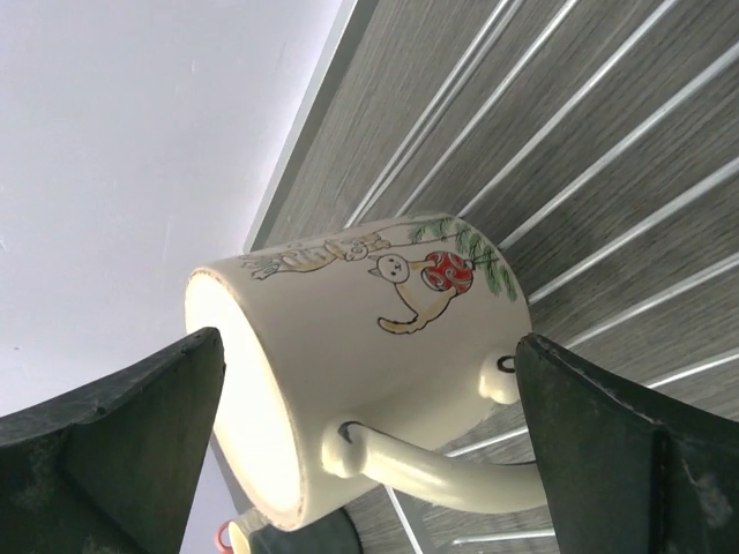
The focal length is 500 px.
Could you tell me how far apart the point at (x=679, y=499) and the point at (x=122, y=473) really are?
around 9.1 cm
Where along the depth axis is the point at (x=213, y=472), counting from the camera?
around 100.1 cm
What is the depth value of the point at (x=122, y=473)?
around 9.0 cm
